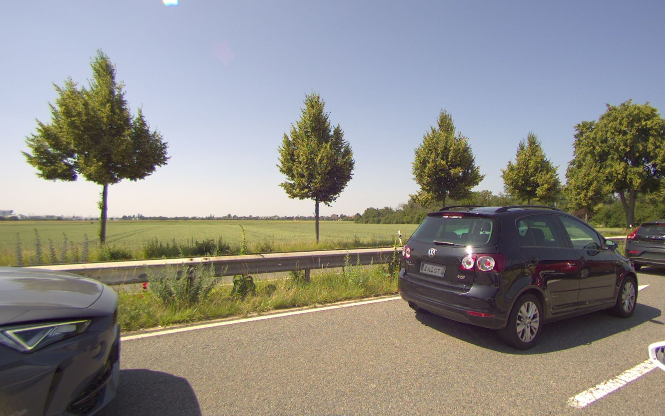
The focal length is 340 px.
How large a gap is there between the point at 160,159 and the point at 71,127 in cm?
393

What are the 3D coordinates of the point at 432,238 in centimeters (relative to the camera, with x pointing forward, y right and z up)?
(436, 124, -35)

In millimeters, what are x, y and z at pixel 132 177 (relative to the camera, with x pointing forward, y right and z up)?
(18147, -10778, 1676)

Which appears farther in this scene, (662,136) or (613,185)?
(613,185)

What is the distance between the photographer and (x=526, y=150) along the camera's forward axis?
34584 millimetres

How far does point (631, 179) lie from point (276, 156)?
46299 mm

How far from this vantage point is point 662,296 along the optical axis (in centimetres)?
624

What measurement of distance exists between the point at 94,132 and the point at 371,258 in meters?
15.9

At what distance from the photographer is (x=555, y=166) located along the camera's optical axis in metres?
34.1

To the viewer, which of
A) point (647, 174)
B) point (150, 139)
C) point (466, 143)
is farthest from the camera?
point (647, 174)

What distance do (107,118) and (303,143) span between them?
10.2 metres

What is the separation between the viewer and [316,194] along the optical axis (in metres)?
22.5

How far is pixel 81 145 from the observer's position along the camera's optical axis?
15.7 meters

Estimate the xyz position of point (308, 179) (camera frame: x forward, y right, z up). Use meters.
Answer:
(21.74, -1.70, 1.94)

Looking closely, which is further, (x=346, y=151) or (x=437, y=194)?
(x=437, y=194)

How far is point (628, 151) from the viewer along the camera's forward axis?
163 feet

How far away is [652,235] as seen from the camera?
866cm

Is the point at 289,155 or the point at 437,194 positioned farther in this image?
the point at 437,194

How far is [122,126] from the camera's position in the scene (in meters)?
16.5

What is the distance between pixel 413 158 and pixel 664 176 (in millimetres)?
51080

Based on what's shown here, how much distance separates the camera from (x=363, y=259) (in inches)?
269

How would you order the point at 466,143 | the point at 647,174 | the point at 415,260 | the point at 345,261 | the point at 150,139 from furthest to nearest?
the point at 647,174
the point at 466,143
the point at 150,139
the point at 345,261
the point at 415,260

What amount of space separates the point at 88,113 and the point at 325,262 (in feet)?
49.1
